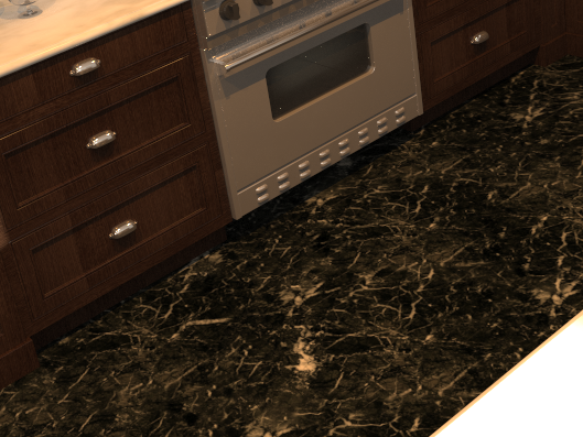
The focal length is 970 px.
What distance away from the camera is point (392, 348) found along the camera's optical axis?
2.77m

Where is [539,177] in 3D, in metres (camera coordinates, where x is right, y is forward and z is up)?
(0.83, 3.39, 0.14)

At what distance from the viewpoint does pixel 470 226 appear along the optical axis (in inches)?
126

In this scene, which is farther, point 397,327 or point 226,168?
point 226,168

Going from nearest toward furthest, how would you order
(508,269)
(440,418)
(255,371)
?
(440,418)
(255,371)
(508,269)

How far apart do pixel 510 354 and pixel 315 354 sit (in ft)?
1.68

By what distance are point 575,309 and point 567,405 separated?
5.33 ft

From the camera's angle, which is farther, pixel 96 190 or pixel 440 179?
pixel 440 179

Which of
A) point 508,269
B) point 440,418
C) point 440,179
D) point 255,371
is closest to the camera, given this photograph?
point 440,418

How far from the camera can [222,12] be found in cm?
284

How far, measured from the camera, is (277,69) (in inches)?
124

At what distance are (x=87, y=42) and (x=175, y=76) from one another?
33 centimetres

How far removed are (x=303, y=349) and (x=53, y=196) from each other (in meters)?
0.82

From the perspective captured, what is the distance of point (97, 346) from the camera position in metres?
2.94

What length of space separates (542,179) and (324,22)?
0.92 m

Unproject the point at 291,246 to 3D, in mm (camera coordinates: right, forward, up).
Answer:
(-2, 3241, -86)

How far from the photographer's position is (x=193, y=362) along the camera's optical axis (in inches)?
111

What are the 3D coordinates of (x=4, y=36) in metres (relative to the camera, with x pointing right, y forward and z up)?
(-0.81, 2.67, 0.51)

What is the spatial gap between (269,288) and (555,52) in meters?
1.82

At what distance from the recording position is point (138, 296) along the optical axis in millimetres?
3115

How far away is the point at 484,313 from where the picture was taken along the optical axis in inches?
112

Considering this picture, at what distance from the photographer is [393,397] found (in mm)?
2610

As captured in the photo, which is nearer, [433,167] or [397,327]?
[397,327]
